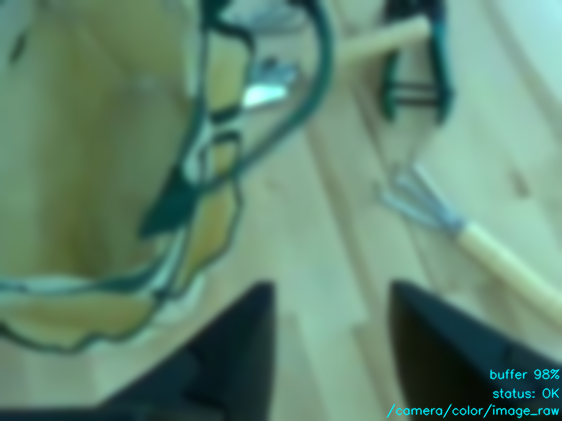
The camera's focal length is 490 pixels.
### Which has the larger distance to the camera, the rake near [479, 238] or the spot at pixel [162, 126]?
The spot at pixel [162, 126]

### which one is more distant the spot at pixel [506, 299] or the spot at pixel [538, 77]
The spot at pixel [538, 77]

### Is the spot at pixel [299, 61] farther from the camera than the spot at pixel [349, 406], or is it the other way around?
The spot at pixel [299, 61]

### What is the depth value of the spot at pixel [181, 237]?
~197 millimeters

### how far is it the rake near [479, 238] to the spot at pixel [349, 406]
~132 millimeters

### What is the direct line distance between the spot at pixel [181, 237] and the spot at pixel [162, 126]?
~190 millimeters

